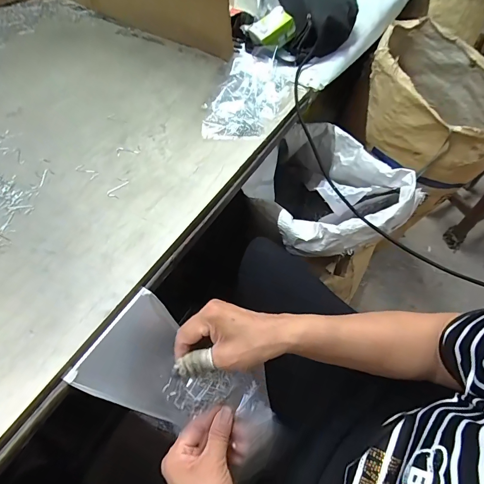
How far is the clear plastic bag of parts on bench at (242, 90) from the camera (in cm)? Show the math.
Edges: (205, 102), (290, 102)
Actual size ≈ 14.1 cm
Size in pixels = 290 - 205 = 85 px
Focal length ≈ 330 px
Depth = focal length · actual size / size in pixels = 330 · 14.1 / 85 = 54.7 cm
